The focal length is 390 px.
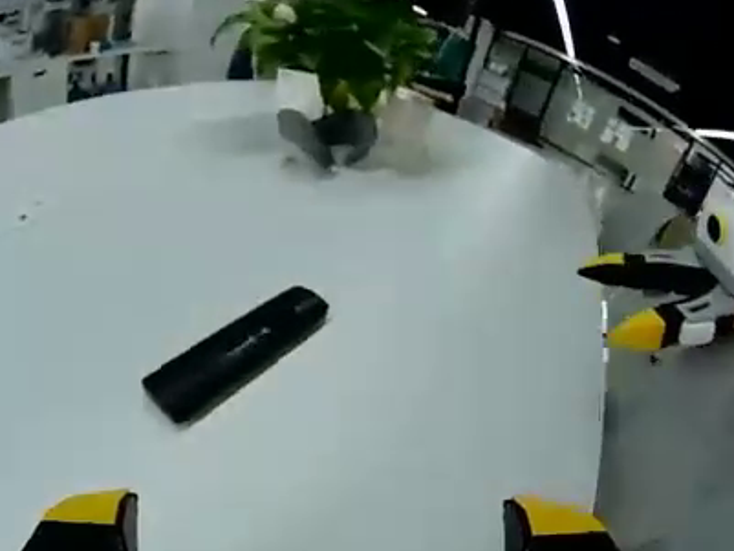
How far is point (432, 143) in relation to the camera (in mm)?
897

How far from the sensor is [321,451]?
20.9cm

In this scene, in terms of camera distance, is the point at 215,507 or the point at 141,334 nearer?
the point at 215,507

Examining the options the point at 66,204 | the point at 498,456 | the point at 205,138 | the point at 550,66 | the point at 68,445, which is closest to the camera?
the point at 68,445

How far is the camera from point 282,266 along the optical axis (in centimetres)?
34.5

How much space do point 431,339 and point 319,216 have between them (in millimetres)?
201

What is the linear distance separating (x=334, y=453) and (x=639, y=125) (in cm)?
586.1

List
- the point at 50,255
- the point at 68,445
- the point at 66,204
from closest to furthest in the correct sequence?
the point at 68,445, the point at 50,255, the point at 66,204

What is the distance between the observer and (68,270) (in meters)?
0.26

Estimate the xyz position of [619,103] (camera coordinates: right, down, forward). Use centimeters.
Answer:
(348.9, -239.2, 409.6)

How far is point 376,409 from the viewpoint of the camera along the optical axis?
24.5cm

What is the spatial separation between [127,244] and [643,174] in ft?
19.41

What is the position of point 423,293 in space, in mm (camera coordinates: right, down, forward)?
(54, 17, 368)

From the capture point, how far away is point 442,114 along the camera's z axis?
1389 mm

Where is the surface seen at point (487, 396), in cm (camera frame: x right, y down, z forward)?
(9.5, 9.1, 28.0)

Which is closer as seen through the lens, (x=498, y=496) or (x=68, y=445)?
(x=68, y=445)

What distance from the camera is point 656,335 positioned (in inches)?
9.13

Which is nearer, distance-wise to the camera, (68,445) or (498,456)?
(68,445)

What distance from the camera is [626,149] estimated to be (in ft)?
14.12

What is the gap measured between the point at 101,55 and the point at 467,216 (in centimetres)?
253.9

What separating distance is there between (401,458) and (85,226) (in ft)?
1.19

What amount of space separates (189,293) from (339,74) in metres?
0.45

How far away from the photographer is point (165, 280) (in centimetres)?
28.8
